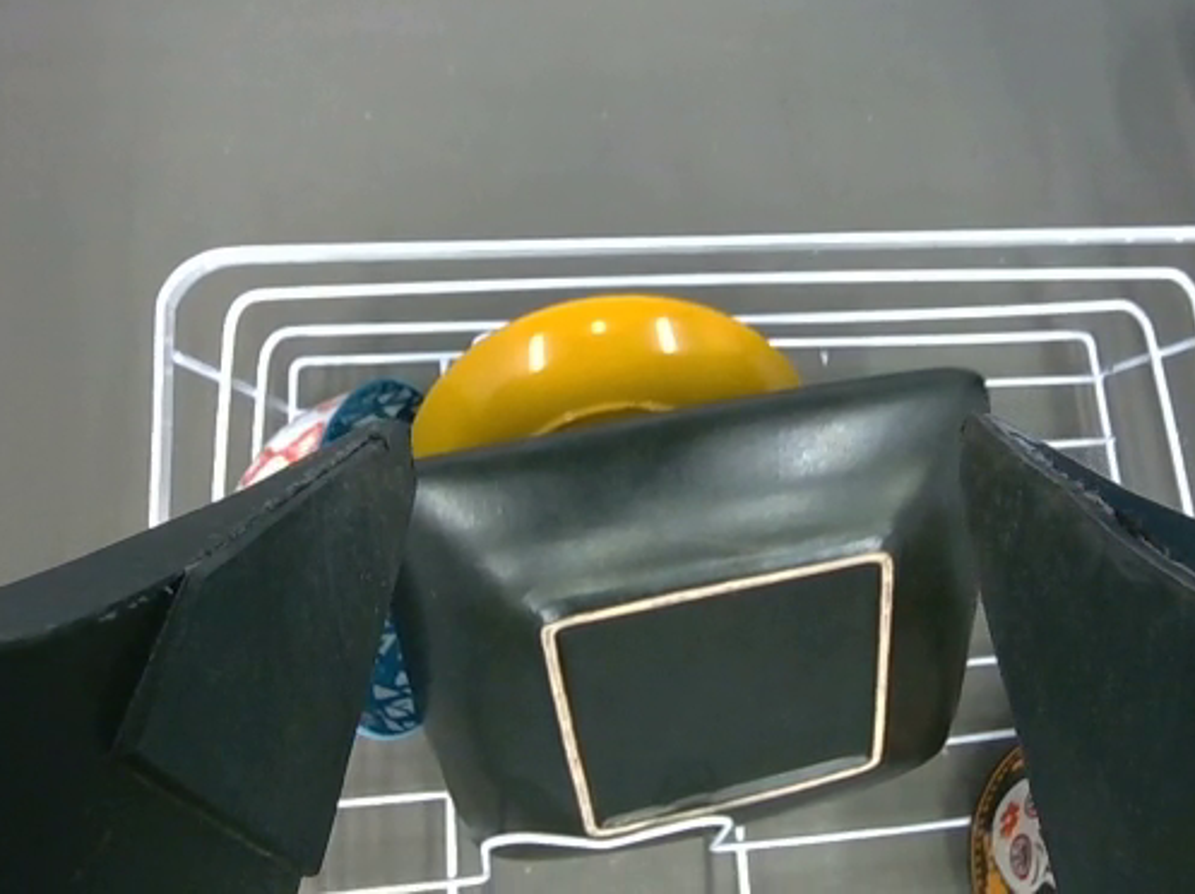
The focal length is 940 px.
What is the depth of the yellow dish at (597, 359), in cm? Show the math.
Physical size ~ 11.0 cm
Edges: (430, 391), (751, 331)
Size in the image = sqrt((751 - 430)**2 + (391 - 331)**2) = 327 px
Distance = focal length * physical size / size in the image = 940 * 11.0 / 327 = 31.6 cm
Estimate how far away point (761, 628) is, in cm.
28.2
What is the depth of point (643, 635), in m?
0.27
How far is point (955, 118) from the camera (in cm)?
48.6
